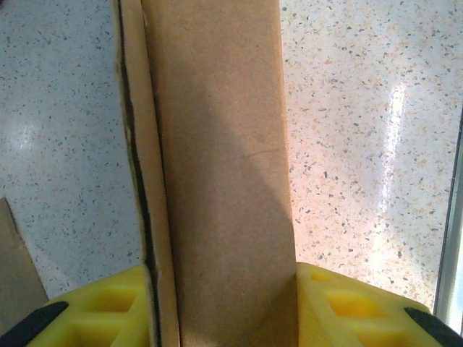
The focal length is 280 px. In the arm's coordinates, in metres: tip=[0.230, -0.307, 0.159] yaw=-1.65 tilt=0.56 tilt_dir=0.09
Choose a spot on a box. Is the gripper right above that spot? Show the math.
Box: pixel (217, 166)
Spot straight below the gripper: (235, 276)
Error right in the picture ≈ -0.003 m
Error up in the picture ≈ 0.035 m
Picture right, in the arm's axes = (cos(yaw), sin(yaw)) = (cos(-1.65), sin(-1.65)) = (-0.079, -0.997)
Picture up, in the arm's axes = (-sin(yaw), cos(yaw)) = (0.997, -0.079)
Move = error right * picture right + error up * picture up = -0.003 * (-0.079, -0.997) + 0.035 * (0.997, -0.079) = (0.035, 0.000) m
New position = tip + move = (0.230, -0.307) + (0.035, 0.000) = (0.265, -0.307) m
Length of the move = sqrt(0.035^2 + 0.000^2) = 0.035 m
Lined up (within 0.02 m)? 0.035 >= 0.02, so no
